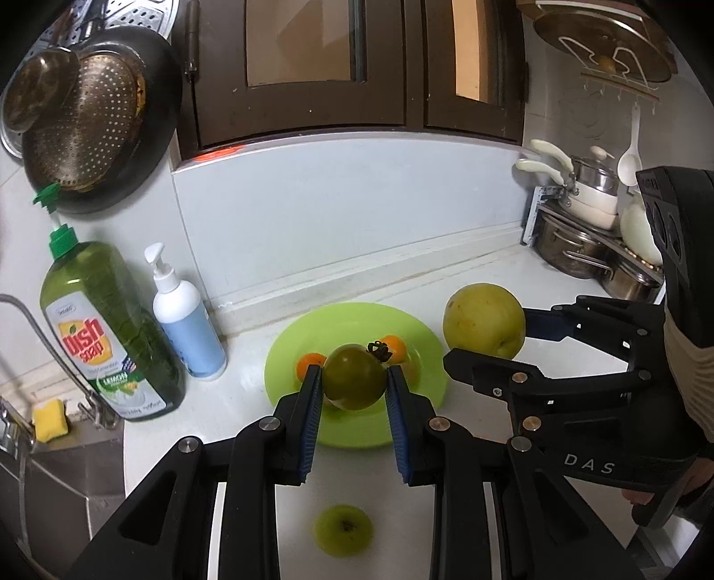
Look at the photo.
hey which is further back, the dark green persimmon-like fruit at 353,377 or the surface at 328,455
Answer: I think the surface at 328,455.
Tell me how far into the scene the surface at 386,527 sits, measured from the camera.
Answer: About 0.184 metres from the camera.
Which is the more faraway one, the surface at 473,311 or the surface at 469,215?
Answer: The surface at 469,215 sits farther back.
At what distance from the camera does the surface at 507,315 appear?
Answer: Roughly 0.127 metres.
Camera-to-surface at 438,185 range?
Answer: The depth is 0.426 metres.
